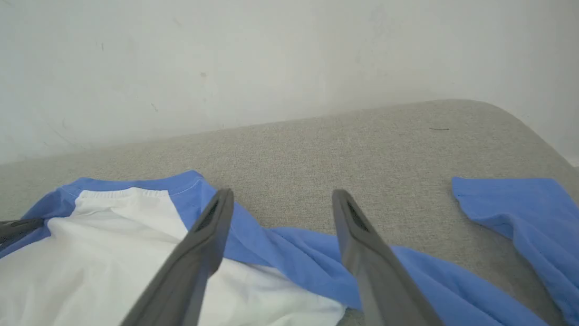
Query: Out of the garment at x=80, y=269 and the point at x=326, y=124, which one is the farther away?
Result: the point at x=326, y=124
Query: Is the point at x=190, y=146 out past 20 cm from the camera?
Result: yes
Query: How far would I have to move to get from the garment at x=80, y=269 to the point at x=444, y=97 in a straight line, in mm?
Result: around 586 mm
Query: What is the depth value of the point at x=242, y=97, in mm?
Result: around 493 mm
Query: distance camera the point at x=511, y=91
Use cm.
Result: around 47 cm
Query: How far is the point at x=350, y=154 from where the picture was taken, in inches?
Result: around 12 in
